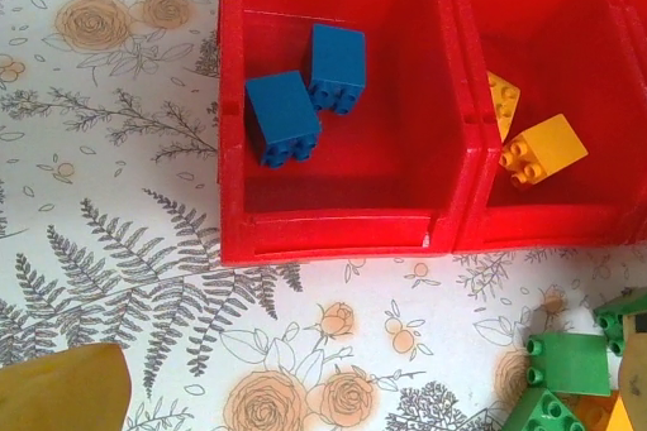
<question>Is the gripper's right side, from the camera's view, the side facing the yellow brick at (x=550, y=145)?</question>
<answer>yes</answer>
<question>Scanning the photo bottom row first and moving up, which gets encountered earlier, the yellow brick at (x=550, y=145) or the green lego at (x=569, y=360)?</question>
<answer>the green lego</answer>
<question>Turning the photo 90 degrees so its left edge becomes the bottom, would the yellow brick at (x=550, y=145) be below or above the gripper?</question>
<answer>above</answer>
